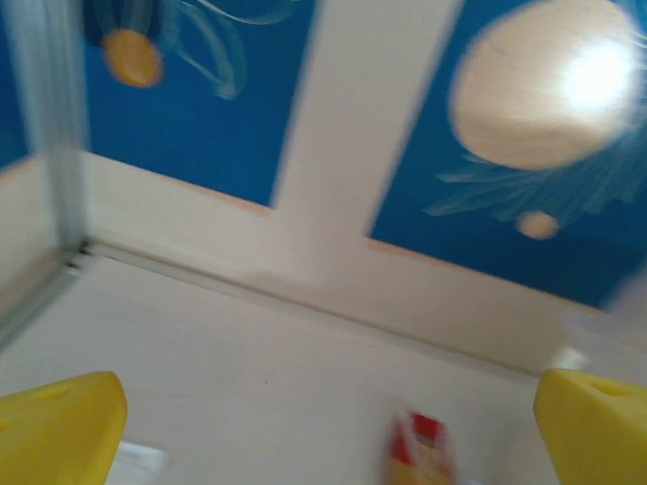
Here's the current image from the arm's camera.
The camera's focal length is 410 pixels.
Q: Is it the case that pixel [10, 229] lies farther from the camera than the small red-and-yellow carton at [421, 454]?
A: Yes.
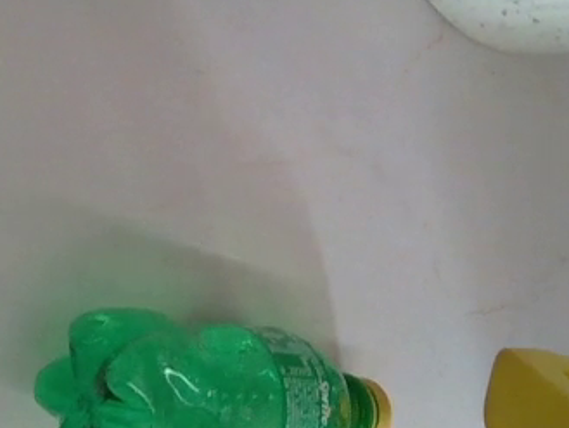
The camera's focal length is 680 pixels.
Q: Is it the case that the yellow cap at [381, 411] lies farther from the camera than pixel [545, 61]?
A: No.
